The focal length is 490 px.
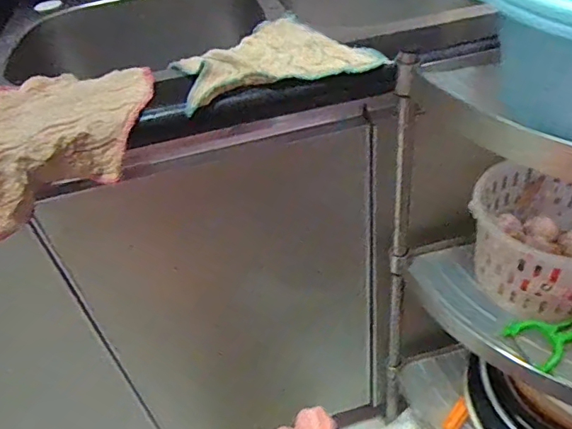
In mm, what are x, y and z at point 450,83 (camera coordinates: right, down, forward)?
(156, -123, 457)

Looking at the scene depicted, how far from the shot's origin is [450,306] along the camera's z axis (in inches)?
23.72

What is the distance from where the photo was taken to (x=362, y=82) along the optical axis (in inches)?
18.77

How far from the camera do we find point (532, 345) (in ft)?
1.816

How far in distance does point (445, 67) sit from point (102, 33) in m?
0.551

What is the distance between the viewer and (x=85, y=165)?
17.80 inches

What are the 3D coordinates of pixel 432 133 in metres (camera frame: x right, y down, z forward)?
(0.159, -0.088, 0.527)

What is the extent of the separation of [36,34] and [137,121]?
31.9cm

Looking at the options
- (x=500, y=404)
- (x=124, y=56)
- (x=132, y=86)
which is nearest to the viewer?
(x=132, y=86)

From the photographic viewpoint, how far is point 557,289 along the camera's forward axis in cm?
49.6

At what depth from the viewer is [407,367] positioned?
32.01 inches

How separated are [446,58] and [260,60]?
0.179m

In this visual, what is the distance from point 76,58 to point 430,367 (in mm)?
739

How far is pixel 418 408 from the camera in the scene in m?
0.770

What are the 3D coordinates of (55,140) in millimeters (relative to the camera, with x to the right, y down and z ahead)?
(-205, -66, 439)

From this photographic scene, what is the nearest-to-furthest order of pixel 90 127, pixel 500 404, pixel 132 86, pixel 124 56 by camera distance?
pixel 90 127 → pixel 132 86 → pixel 500 404 → pixel 124 56

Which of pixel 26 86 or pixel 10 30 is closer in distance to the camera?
pixel 26 86

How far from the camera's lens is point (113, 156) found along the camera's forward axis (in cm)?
44.4

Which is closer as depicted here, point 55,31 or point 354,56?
point 354,56

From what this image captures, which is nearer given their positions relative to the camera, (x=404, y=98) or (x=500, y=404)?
(x=404, y=98)

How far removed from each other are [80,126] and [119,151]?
0.134ft

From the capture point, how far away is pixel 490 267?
540 millimetres

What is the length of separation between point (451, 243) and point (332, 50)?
299 mm
